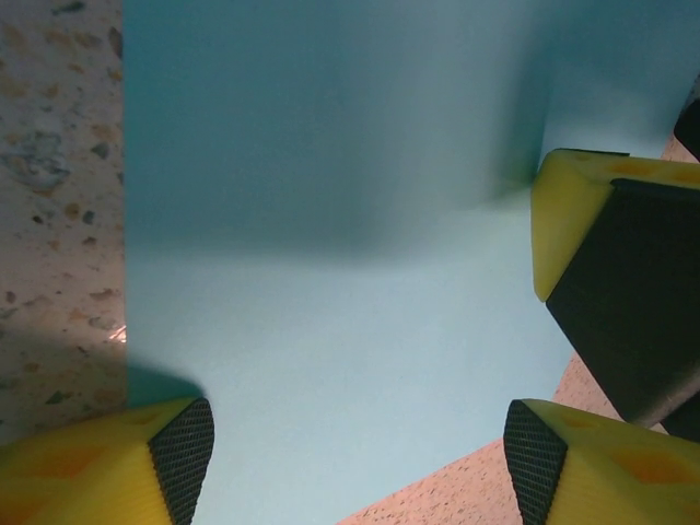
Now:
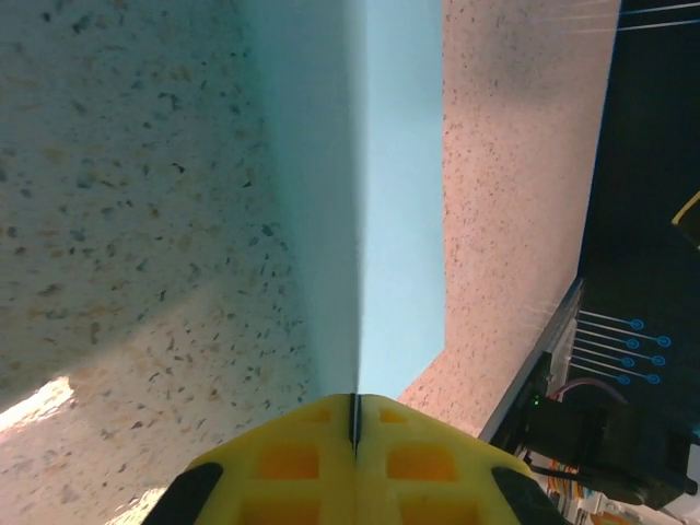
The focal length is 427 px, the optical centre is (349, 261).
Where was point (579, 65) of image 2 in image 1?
out of view
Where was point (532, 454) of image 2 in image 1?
out of view
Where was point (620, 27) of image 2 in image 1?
out of view
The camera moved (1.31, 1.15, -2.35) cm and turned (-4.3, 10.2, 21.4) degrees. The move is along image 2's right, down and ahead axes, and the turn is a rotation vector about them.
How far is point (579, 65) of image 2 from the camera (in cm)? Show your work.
Same point in image 1: out of view, so can't triangulate
Estimated depth ≈ 40.4 cm
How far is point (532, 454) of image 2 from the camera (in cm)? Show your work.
Same point in image 1: out of view, so can't triangulate
Estimated depth ≈ 47.9 cm
